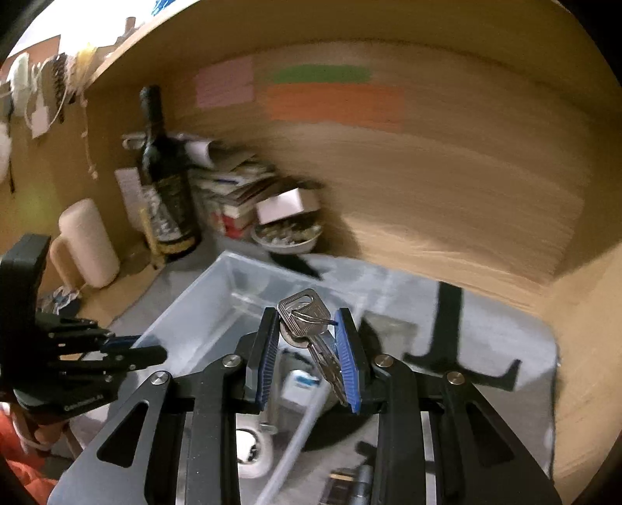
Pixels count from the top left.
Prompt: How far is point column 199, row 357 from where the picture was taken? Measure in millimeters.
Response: 232 millimeters

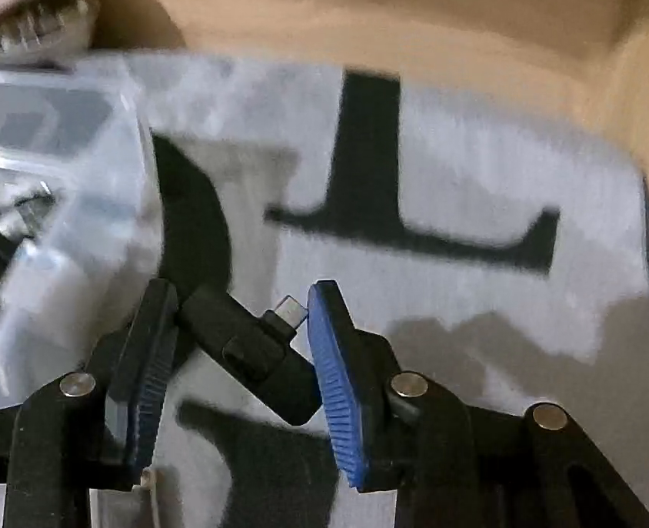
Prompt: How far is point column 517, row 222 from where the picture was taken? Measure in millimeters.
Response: 267 millimeters

